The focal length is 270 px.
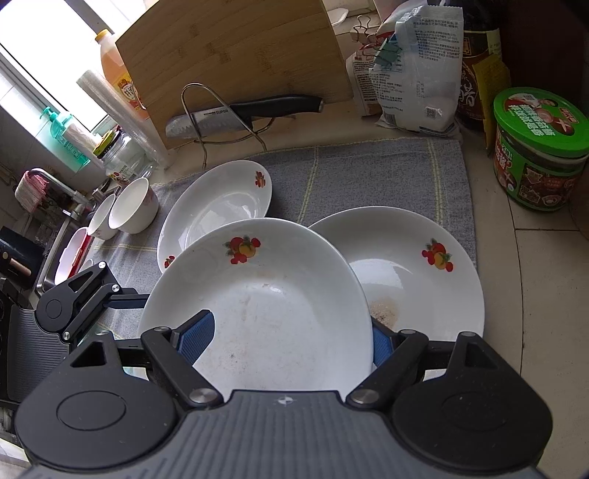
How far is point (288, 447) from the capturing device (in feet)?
0.13

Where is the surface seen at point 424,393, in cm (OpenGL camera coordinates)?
(3.2, -3.3, -5.1)

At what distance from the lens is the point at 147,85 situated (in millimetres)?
367

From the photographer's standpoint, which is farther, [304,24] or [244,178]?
[244,178]

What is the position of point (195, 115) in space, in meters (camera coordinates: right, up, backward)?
(-0.140, 0.212, -0.374)

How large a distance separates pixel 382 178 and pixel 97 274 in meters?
0.29

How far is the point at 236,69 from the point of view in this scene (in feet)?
1.00

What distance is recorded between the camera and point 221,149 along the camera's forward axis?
1.522 ft

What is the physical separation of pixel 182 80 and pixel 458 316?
1.497 feet

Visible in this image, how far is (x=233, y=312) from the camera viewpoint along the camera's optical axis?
183 mm

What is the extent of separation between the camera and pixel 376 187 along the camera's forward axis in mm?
270

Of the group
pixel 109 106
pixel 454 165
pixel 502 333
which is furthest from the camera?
pixel 109 106

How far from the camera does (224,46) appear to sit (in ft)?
0.93

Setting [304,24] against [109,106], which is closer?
[304,24]

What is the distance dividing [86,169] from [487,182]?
3.630 ft

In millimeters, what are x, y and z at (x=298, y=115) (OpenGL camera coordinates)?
(22, 222, -408)

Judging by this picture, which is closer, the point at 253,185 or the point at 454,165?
the point at 454,165

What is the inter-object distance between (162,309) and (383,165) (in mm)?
260

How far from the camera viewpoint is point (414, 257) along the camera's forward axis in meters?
0.20

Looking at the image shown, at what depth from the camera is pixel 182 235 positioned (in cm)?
36.9

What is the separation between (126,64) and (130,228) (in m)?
0.31

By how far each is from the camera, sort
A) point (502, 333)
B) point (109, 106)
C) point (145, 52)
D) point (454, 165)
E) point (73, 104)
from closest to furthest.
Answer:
point (502, 333), point (454, 165), point (145, 52), point (109, 106), point (73, 104)
